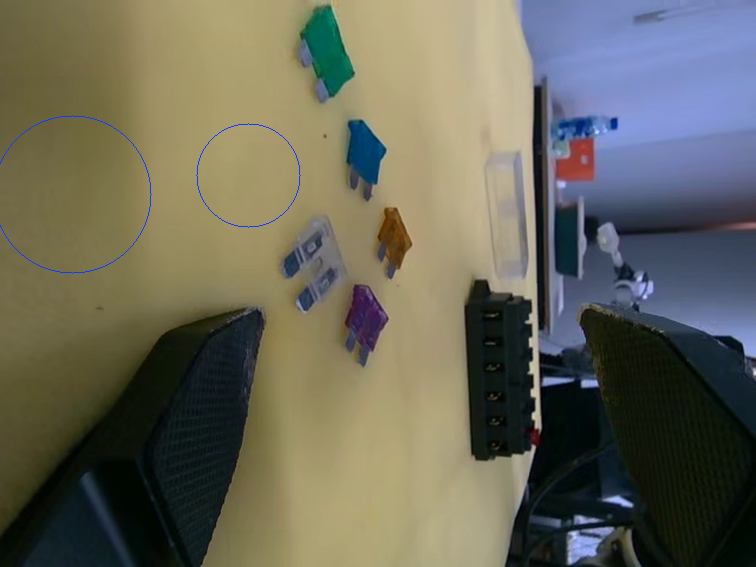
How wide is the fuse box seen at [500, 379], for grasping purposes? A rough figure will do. 37mm.
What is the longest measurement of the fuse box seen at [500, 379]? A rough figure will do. 95mm.
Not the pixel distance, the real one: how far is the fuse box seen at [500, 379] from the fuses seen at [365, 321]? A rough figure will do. 151mm.
